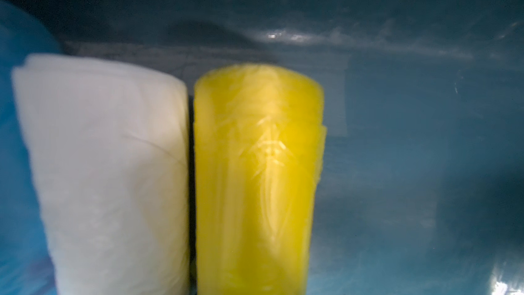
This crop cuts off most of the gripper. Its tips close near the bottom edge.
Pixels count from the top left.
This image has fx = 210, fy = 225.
Calculate the tool-frame translation, excluding approach, that aligns the gripper with the white roll.
(a) 3.8 cm left, then 7.7 cm down
(b) 3.8 cm right, then 7.7 cm up
(c) 3.8 cm left, then 7.7 cm up
(d) 3.8 cm right, then 7.7 cm down
=> c
